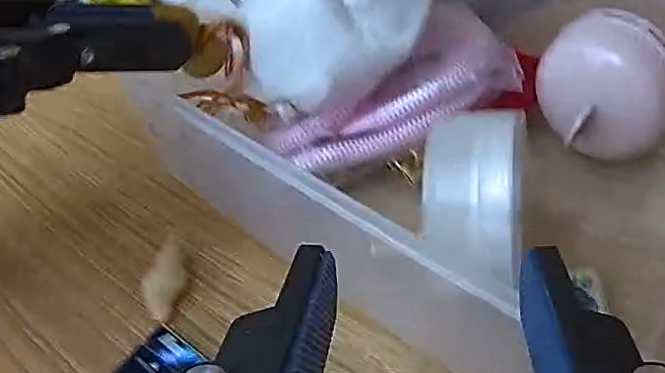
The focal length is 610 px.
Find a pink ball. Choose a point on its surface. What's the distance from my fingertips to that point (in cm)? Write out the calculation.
Where the fingertips would meet: at (429, 283), depth: about 12.9 cm
Pink ball: at (610, 86), depth: about 23.1 cm
Forward = object depth - fingertip depth = 23.1 - 12.9 = 10.2 cm
Right of the fingertips: about 7.2 cm
Down from the fingertips: about -4.8 cm
Distance = sqrt(forward^2 + right^2 + down^2) = sqrt(10.2^2 + 7.2^2 + (-4.8)^2) = 13.4 cm
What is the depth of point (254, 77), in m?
0.237
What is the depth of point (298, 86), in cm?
23.1
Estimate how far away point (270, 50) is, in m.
0.231
